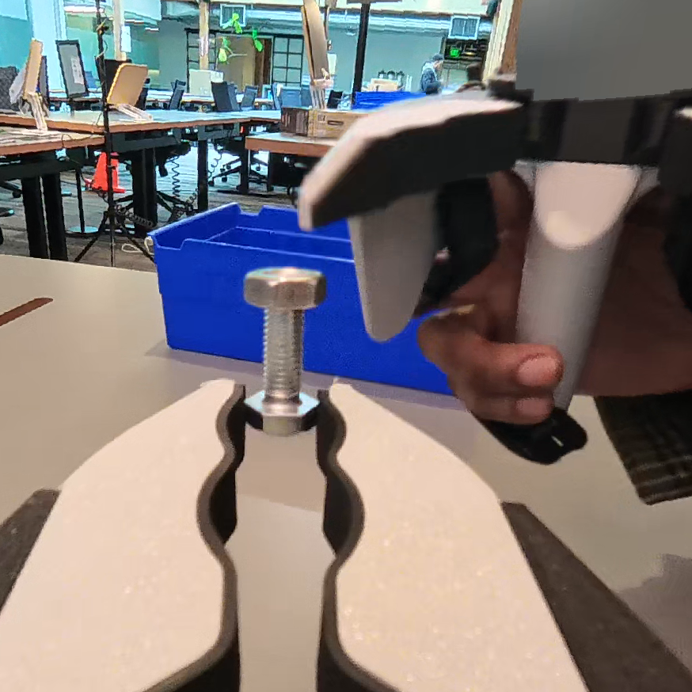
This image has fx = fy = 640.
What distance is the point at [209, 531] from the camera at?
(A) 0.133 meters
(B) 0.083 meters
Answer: B
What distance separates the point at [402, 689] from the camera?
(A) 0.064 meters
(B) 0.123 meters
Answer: A
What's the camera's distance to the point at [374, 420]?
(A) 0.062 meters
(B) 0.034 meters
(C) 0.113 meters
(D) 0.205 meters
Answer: C
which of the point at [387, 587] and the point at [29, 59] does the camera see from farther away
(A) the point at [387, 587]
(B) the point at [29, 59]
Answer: B
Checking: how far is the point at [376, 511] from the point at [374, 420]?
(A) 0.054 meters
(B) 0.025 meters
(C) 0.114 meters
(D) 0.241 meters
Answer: B
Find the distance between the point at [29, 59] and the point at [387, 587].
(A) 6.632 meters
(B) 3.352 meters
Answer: B
